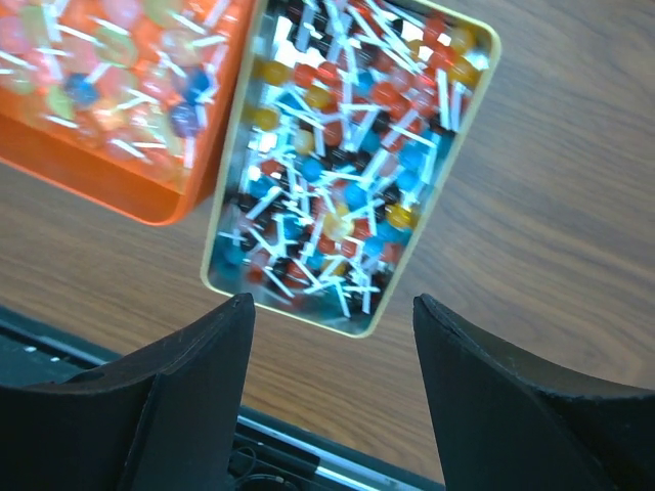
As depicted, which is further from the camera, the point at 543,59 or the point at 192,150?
the point at 192,150

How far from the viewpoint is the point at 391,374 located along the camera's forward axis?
0.337 meters

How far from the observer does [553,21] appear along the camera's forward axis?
22.2 cm

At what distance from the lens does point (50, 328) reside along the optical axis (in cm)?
35.5

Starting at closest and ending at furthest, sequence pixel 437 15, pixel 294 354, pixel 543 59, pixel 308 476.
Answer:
1. pixel 437 15
2. pixel 543 59
3. pixel 294 354
4. pixel 308 476

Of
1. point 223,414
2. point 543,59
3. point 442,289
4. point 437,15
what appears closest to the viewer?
point 223,414

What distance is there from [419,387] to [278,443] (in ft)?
0.505

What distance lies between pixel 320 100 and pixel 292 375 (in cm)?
22.8

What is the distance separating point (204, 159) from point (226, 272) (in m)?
0.088

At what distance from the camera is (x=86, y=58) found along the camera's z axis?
9.69 inches

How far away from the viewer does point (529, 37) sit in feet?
0.741

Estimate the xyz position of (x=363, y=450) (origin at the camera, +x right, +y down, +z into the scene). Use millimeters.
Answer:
(27, 188, 379)

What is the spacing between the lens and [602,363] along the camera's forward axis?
1.025ft

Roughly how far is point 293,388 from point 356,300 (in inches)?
4.92

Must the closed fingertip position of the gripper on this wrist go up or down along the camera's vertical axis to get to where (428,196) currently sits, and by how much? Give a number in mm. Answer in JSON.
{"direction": "up", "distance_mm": 50}

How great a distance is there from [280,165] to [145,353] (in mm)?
183

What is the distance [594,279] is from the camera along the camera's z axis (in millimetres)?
284

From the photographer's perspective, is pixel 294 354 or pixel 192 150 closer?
pixel 192 150

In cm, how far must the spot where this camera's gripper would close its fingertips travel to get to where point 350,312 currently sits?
13.6

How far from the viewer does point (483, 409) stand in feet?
0.260

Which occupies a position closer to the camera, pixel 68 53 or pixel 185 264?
pixel 68 53

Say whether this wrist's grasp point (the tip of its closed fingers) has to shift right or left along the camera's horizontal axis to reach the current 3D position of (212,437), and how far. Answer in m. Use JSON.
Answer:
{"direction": "left", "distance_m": 0.029}

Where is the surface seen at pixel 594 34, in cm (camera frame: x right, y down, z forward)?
(14.4, -12.2, 22.2)

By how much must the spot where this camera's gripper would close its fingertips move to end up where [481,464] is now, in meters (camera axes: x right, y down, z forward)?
(0.031, 0.025, -0.069)

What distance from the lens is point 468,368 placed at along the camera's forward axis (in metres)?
0.089

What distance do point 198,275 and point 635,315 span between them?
330mm

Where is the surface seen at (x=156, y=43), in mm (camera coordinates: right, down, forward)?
(-107, -125, 238)
